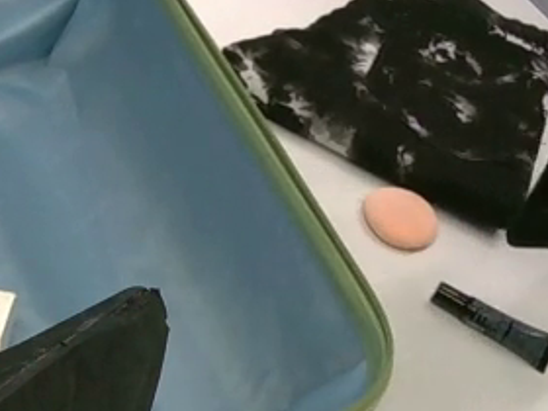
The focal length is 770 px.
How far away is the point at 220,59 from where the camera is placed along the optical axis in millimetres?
478

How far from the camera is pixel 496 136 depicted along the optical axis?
2.106 ft

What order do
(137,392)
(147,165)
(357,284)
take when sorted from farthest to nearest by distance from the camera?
(147,165), (357,284), (137,392)

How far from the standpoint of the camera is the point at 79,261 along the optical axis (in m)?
0.489

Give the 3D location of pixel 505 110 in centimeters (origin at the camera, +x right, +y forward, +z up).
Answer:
(21.0, 67.2, 8.6)

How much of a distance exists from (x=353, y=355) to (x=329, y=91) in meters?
0.295

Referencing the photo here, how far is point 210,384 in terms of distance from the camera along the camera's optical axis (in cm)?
45.5

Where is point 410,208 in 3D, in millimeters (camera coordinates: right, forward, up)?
(109, 603, -2)

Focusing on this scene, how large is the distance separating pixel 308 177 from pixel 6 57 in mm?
229

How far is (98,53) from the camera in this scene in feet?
1.901

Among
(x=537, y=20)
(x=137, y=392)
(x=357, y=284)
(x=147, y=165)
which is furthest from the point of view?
(x=537, y=20)

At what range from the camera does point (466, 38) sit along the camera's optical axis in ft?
2.394

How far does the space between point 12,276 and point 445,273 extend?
0.298 meters

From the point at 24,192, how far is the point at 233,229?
0.459 ft

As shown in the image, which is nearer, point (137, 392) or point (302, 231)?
point (137, 392)

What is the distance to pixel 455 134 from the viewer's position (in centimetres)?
63.5

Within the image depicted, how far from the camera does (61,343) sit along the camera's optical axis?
4.57 inches

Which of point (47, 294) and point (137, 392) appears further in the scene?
point (47, 294)

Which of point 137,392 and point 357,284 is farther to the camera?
point 357,284

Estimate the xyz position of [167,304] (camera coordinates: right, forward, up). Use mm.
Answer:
(-63, 485, -61)

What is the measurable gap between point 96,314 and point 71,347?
0.046 ft

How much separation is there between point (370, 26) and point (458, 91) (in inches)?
4.12

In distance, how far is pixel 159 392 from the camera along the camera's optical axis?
44.7cm
